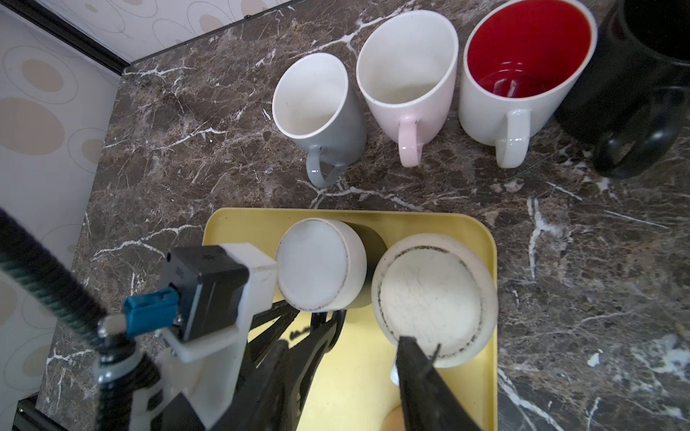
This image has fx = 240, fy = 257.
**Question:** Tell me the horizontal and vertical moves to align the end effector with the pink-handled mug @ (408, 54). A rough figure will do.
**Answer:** 2 inches to the right, 4 inches up

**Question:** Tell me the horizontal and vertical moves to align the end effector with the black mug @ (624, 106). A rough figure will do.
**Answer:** 8 inches to the right, 3 inches up

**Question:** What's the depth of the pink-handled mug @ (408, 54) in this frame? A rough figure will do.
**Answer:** roughly 9 inches

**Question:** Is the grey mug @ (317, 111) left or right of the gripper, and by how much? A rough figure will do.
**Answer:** 1 inch to the left

